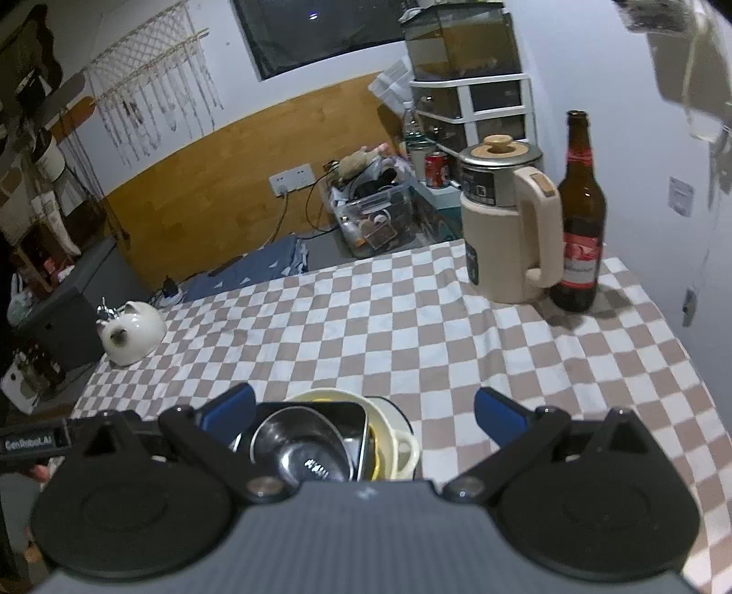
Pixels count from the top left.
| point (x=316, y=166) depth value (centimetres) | 121.8 |
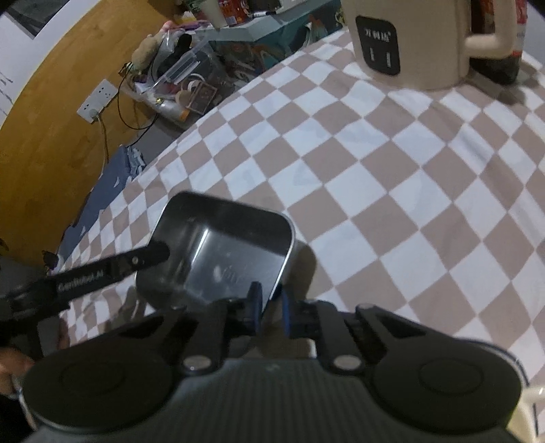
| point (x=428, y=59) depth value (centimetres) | 16.5 |
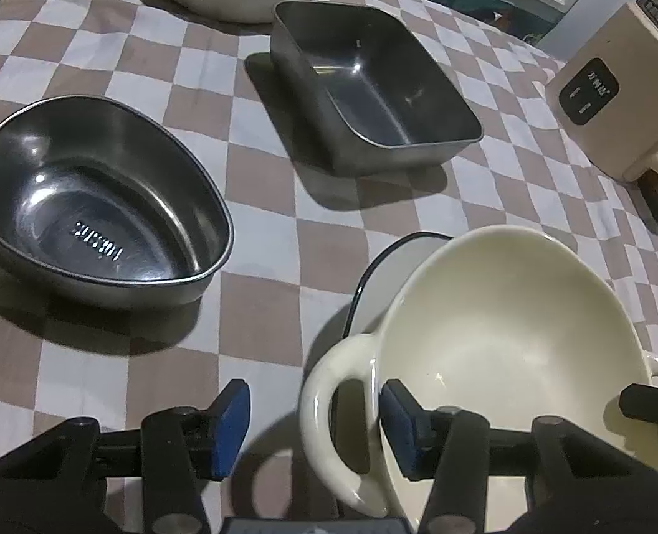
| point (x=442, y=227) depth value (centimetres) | 27.6 |
